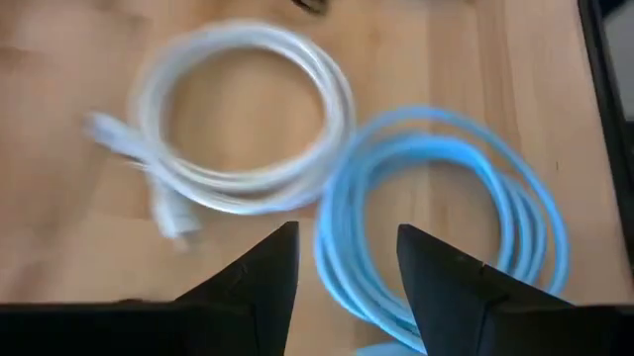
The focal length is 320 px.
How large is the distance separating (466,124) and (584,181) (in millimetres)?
95

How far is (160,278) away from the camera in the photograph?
18.8cm

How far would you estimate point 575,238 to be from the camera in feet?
0.708

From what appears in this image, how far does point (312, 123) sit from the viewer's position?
22.7 cm

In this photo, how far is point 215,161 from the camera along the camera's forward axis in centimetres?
21.3

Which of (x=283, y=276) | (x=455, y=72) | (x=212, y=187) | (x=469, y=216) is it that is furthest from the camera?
(x=455, y=72)

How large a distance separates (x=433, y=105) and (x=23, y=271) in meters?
0.284

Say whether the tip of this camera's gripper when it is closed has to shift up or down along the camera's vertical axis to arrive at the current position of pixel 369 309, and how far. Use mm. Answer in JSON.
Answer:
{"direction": "down", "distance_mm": 50}

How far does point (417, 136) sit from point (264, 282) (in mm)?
180

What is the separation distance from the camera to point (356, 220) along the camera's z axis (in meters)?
0.193

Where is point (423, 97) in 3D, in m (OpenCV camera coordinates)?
(0.078, -0.063, 0.241)

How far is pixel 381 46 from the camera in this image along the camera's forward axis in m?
0.253

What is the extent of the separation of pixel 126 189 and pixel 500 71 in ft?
0.946

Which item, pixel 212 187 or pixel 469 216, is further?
pixel 469 216

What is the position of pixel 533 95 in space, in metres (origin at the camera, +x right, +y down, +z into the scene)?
(0.168, -0.068, 0.250)

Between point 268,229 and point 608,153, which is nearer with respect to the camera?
point 268,229

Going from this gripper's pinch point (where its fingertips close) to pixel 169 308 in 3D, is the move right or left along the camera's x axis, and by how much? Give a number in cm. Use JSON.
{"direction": "left", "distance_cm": 2.7}

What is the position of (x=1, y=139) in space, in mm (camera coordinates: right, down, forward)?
(-206, -27, 206)

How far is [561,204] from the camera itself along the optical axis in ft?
0.731

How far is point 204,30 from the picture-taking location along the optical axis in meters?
0.243

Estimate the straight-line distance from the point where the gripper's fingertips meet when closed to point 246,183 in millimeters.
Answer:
96

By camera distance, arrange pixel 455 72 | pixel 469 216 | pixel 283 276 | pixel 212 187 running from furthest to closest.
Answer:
pixel 455 72
pixel 469 216
pixel 212 187
pixel 283 276

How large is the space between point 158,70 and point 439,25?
221 millimetres

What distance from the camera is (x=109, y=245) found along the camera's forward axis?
0.192m

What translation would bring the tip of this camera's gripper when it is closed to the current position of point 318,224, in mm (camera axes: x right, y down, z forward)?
(-11, 8, 91)

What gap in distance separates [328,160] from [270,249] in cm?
12.6
